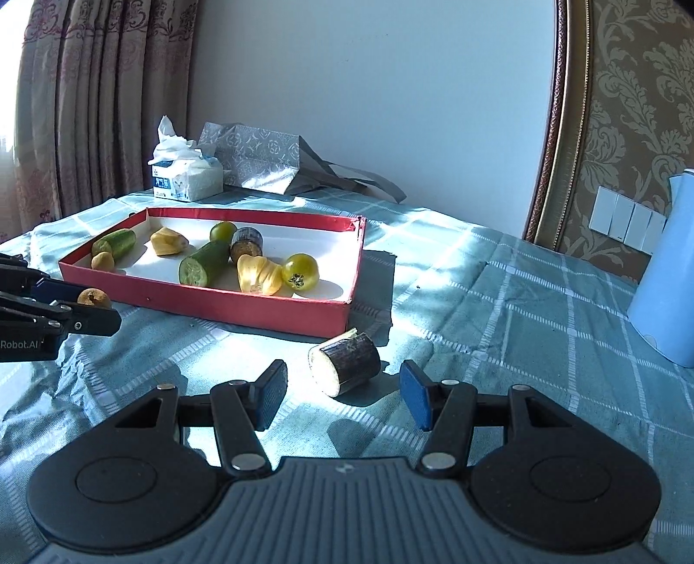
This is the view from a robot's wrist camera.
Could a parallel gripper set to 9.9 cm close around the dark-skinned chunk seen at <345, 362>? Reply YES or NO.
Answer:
YES.
